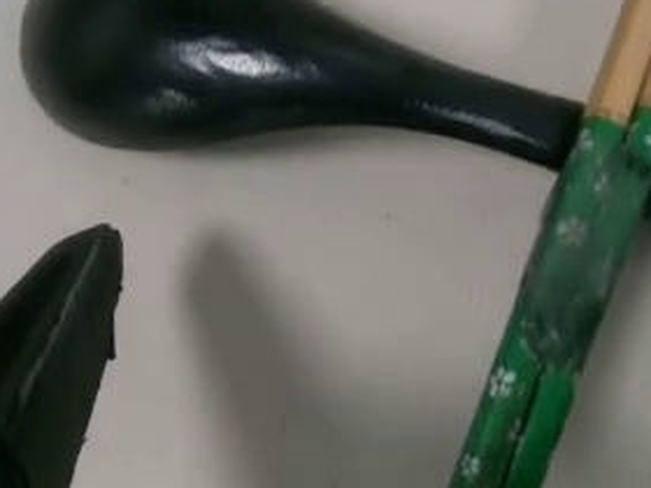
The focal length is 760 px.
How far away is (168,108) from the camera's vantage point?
5.77 inches

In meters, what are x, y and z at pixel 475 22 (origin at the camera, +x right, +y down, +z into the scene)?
(0.033, -0.048, 0.165)

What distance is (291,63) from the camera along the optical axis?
5.48 inches

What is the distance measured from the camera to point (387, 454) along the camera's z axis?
0.156 meters

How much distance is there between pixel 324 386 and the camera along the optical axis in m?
0.159

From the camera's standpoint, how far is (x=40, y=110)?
17.4 cm

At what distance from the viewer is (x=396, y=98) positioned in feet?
0.454

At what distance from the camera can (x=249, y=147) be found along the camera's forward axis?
0.167m

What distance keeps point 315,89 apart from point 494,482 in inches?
3.01

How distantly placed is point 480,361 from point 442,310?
13 mm

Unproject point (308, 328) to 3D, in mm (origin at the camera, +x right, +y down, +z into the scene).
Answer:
(-3, 18, 161)

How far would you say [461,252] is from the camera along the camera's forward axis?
159mm

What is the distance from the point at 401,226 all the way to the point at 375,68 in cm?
3.7

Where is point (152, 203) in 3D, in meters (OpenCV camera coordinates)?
(-0.038, -0.009, 0.168)

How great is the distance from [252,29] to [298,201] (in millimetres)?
40

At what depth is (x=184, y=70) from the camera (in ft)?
0.470

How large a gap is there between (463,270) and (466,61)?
46mm

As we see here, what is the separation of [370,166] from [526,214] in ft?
0.114
